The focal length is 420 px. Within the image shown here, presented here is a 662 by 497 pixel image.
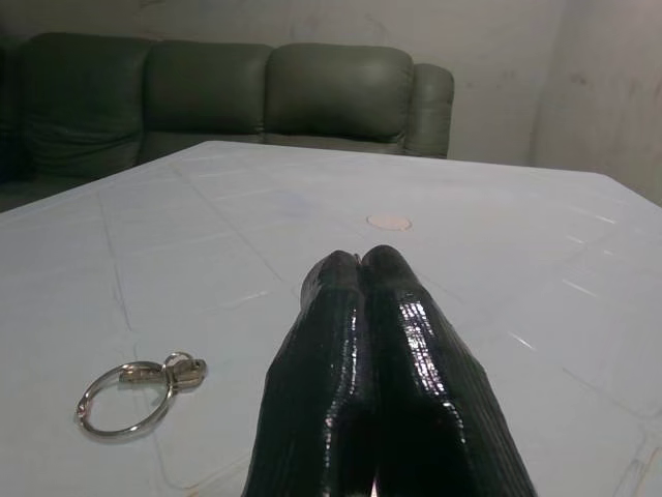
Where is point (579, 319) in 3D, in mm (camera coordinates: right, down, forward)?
(182, 56, 307)

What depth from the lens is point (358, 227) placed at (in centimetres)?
45.3

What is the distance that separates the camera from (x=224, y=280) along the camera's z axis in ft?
1.072

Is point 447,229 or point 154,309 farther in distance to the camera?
point 447,229

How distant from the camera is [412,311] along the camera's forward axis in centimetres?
7.0

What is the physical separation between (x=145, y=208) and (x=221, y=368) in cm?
29.3

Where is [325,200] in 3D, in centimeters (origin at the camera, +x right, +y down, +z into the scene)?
(-0.6, -5.4, 53.3)

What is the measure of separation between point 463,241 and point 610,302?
0.142m

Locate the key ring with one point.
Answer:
[136,395]

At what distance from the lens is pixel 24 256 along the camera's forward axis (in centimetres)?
34.1

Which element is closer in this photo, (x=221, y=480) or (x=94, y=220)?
(x=221, y=480)

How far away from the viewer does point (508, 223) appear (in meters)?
0.496

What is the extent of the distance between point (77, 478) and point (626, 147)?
121.3 cm

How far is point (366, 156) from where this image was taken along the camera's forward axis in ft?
2.624

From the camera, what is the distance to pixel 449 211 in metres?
0.523

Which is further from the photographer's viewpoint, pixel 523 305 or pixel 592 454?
pixel 523 305

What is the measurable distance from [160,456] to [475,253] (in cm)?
32.3

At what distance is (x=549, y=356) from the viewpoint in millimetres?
265
